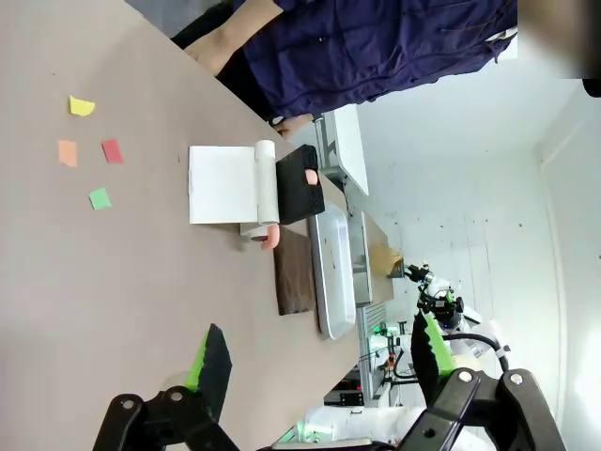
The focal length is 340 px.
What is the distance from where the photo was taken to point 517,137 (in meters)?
2.842

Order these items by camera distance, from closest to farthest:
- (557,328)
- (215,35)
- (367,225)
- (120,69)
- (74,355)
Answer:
(74,355) → (120,69) → (215,35) → (367,225) → (557,328)

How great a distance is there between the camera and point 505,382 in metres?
0.084

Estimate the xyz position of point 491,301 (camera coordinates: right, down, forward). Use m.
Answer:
(1.967, 0.615, 3.221)

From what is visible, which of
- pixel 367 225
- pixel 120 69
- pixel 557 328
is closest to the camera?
pixel 120 69

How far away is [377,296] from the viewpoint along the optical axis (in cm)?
238.8

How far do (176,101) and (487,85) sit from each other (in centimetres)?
266.5

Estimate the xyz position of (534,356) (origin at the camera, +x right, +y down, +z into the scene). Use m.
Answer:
(2.414, 1.199, 2.896)

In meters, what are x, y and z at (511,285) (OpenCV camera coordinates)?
(2.158, 0.441, 3.126)

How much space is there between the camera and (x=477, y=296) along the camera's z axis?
3299mm

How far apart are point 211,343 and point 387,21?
61.1 centimetres

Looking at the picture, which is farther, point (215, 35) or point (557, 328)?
point (557, 328)

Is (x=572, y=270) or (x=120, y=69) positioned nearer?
(x=120, y=69)

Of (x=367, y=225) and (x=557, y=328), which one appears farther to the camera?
(x=557, y=328)

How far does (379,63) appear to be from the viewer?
0.570 m

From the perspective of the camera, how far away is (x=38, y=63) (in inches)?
7.71

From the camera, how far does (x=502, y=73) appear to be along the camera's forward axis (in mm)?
2050

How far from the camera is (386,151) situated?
351.4 centimetres

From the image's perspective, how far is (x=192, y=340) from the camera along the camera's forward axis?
37.0 centimetres

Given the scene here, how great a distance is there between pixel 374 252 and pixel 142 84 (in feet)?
7.126

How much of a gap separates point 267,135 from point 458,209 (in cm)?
332.0

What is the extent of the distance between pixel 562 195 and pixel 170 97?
11.302ft

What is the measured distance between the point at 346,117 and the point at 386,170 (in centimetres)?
248.7
